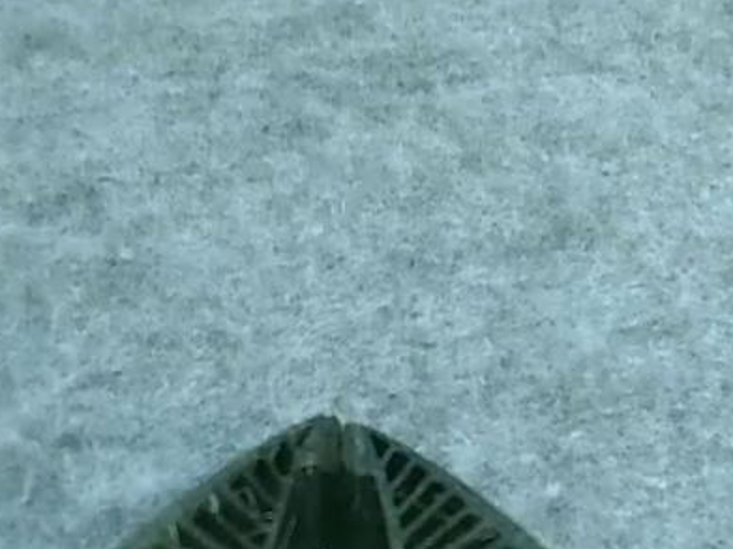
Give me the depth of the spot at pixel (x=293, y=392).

160 millimeters

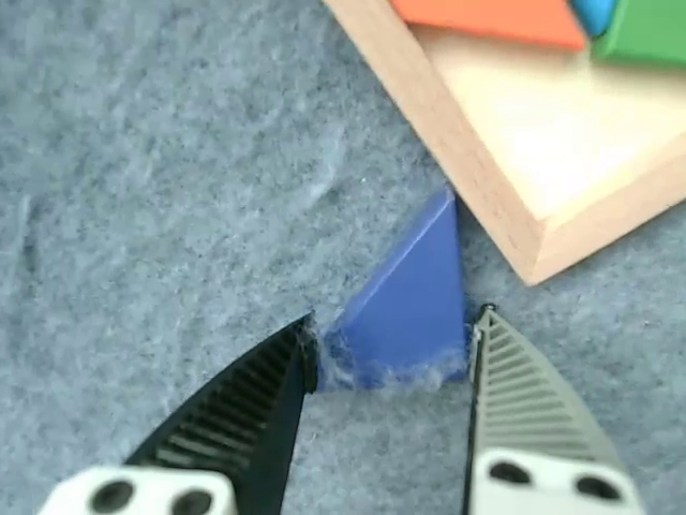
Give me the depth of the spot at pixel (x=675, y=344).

120 millimeters

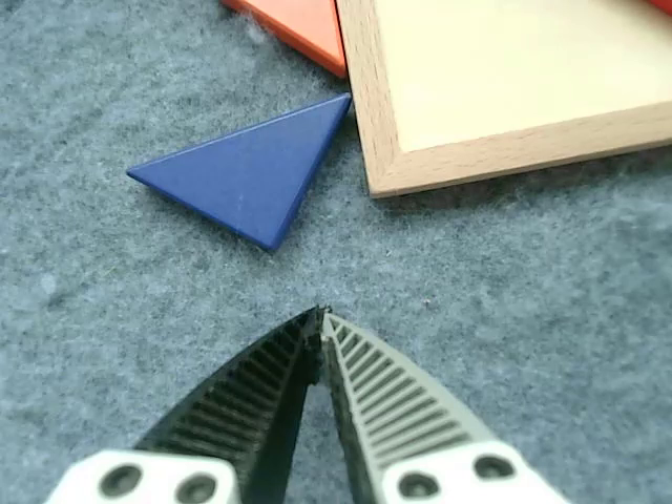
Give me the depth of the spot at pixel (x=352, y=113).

136 millimeters

